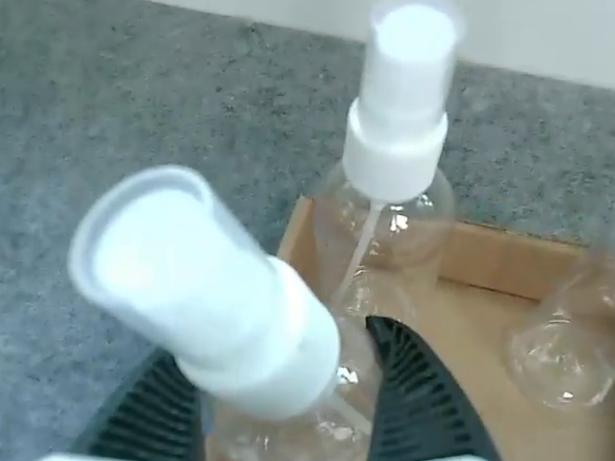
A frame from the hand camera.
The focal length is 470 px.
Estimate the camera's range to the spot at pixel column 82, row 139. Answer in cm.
About 27.1 cm.
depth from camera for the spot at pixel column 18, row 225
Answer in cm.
Maybe 24.5 cm.
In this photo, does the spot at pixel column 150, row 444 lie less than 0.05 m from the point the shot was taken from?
no
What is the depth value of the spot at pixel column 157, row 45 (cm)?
The camera is 30.7 cm from the spot at pixel column 157, row 45.
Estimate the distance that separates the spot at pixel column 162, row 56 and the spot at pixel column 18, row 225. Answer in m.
Estimated: 0.133 m.
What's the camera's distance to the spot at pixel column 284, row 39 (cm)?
Close to 30.2 cm.
